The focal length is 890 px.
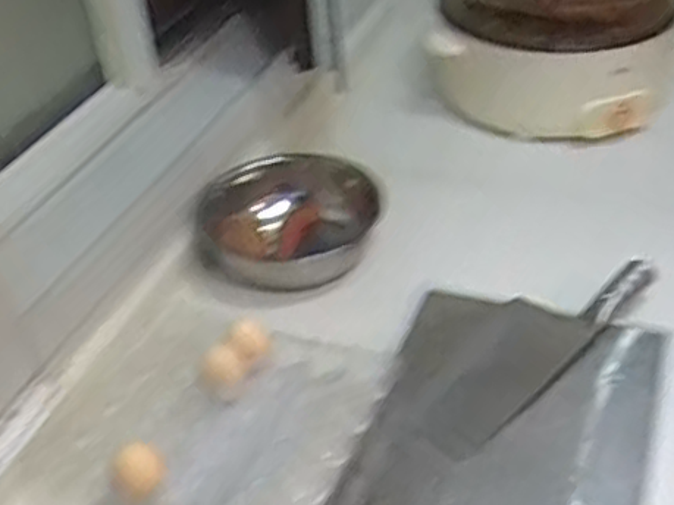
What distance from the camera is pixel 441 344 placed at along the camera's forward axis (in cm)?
89.5

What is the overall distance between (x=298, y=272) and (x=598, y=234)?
23.80 inches

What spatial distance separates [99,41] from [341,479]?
66.8 cm

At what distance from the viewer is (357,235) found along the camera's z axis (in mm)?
1157

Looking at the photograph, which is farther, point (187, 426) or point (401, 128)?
point (401, 128)

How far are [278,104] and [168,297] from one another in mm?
376

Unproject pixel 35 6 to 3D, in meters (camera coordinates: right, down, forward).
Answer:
(-0.355, -0.290, 1.062)

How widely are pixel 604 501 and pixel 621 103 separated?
22.67 inches

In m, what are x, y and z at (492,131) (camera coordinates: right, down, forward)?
(0.254, -0.198, 1.447)

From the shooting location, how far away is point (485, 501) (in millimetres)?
744

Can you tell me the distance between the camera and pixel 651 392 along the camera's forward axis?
86.2 cm

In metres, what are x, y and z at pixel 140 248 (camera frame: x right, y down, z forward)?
(-0.223, -0.004, 1.017)

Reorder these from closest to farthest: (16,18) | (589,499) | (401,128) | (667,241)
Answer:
1. (589,499)
2. (16,18)
3. (667,241)
4. (401,128)

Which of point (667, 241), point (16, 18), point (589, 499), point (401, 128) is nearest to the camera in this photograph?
point (589, 499)

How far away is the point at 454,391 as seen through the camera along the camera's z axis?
850 millimetres

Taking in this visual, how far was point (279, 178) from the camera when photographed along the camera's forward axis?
117.6cm

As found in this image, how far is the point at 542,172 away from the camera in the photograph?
4.637ft

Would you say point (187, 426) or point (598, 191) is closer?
point (187, 426)

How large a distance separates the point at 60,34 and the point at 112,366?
0.431 metres

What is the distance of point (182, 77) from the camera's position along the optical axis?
4.140 feet

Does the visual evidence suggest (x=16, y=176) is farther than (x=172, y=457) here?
Yes

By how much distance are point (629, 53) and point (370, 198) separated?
362 mm

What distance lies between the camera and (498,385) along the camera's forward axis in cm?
85.5
